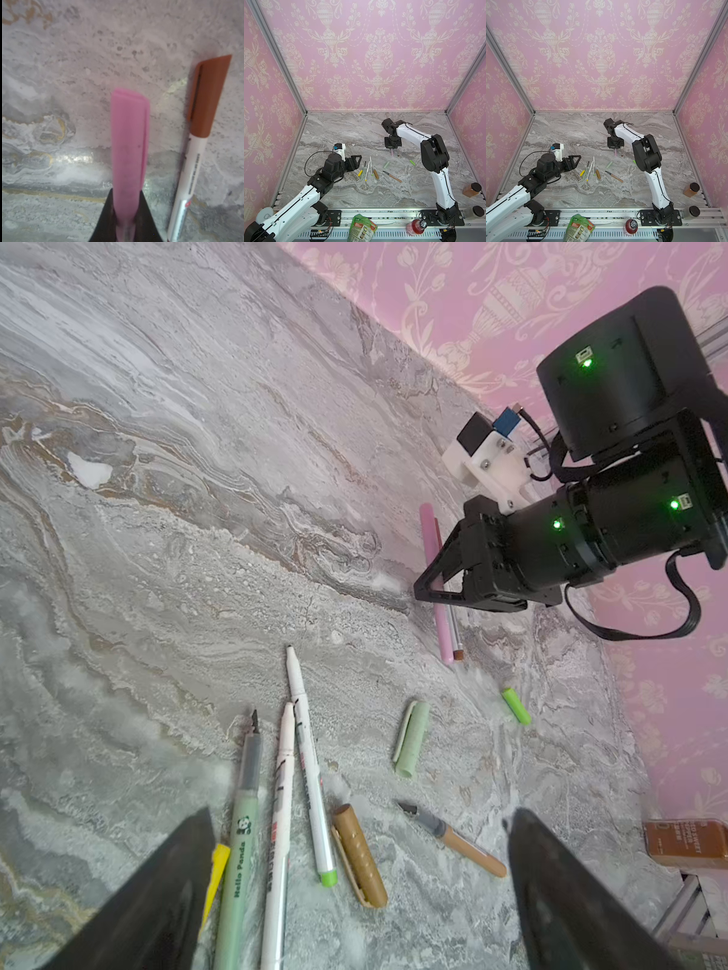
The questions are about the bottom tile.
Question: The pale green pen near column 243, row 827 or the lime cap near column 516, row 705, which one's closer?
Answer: The pale green pen

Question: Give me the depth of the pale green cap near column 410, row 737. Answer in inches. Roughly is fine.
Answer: 12 inches

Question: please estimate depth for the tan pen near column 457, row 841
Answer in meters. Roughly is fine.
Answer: 0.30 meters

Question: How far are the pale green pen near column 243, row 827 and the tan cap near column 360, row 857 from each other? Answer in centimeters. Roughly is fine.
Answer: 8 centimeters

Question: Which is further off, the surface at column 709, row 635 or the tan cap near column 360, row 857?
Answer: The surface at column 709, row 635

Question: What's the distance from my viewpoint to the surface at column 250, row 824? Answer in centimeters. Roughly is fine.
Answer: 21 centimeters

